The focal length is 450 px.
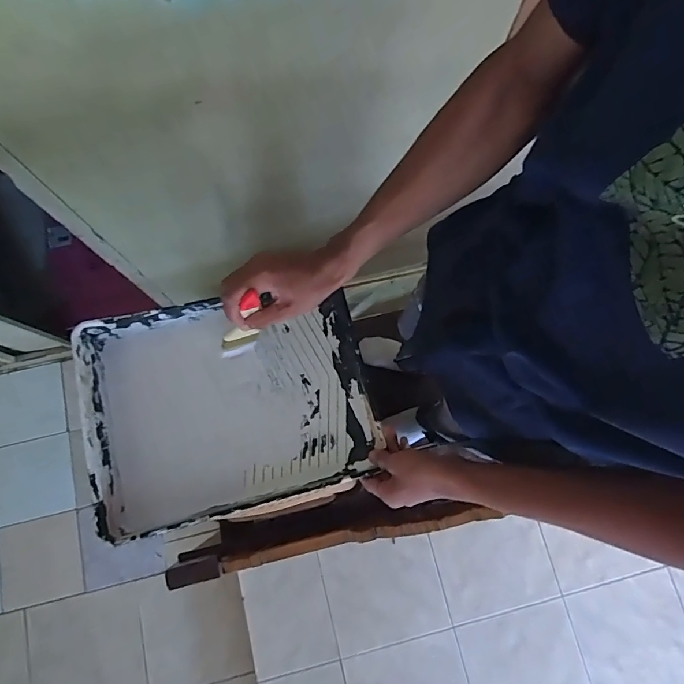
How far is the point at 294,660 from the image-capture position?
147.5cm

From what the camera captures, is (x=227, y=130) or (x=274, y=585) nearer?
(x=227, y=130)

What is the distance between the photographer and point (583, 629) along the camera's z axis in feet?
4.822

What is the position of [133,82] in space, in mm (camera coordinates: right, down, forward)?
(-318, -395, 682)

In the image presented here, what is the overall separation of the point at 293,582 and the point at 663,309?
5.113ft

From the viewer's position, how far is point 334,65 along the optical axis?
74.4 cm

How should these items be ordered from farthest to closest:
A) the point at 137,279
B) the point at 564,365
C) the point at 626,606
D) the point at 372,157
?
the point at 626,606 → the point at 137,279 → the point at 372,157 → the point at 564,365

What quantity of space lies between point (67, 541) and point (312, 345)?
4.997 feet

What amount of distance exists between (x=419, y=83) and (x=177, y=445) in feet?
2.425

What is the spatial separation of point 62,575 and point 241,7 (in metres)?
1.811

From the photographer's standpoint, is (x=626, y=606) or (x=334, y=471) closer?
(x=334, y=471)

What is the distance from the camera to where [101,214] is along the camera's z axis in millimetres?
969

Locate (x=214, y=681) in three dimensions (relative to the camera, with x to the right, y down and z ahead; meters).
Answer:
(-0.438, 1.169, 1.540)

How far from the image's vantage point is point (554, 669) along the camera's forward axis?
4.706ft

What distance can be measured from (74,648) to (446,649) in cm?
126.4

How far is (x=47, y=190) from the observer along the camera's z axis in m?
0.859

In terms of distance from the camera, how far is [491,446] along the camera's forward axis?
513mm

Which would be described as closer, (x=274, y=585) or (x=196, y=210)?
(x=196, y=210)

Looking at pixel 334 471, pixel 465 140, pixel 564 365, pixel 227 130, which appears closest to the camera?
pixel 564 365

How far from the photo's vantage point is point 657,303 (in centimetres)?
25.5

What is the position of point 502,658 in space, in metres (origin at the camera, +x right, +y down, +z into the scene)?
(0.524, 1.035, 1.463)

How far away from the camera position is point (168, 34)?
2.065ft

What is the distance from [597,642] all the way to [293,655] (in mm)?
985
